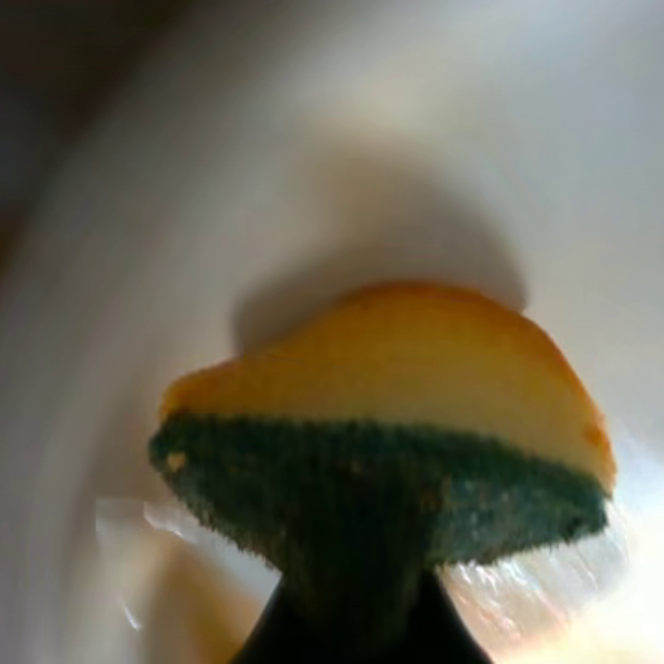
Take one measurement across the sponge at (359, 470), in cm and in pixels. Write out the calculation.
Physical size ≈ 5.3 cm
Edges: (233, 538), (565, 360)
Size in the image = √((565 − 233)² + (538 − 360)²) = 377 px
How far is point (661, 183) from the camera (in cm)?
7.7
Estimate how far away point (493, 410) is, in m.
0.077
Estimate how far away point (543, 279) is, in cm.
8.2
